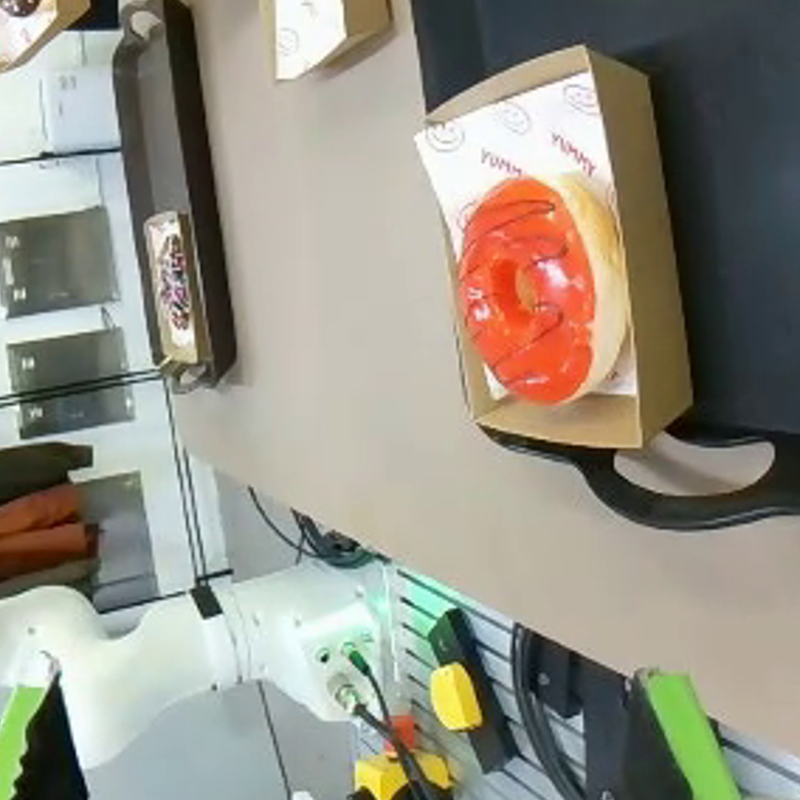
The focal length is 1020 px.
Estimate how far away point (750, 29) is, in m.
0.303
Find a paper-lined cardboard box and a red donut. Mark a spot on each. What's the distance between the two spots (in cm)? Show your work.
Paper-lined cardboard box: at (15, 40), depth ~ 67.0 cm
Red donut: at (539, 274), depth ~ 39.5 cm
Gap across the image ~ 37.1 cm
Depth gap = 67.0 - 39.5 = 27.5 cm
Straight-line distance = sqrt(gap across the image**2 + depth gap**2) = sqrt(37.1**2 + 27.5**2) = 46.2 cm
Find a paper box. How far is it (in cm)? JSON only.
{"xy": [570, 111], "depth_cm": 37.3}
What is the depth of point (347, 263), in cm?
67.2
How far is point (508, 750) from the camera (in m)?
0.868
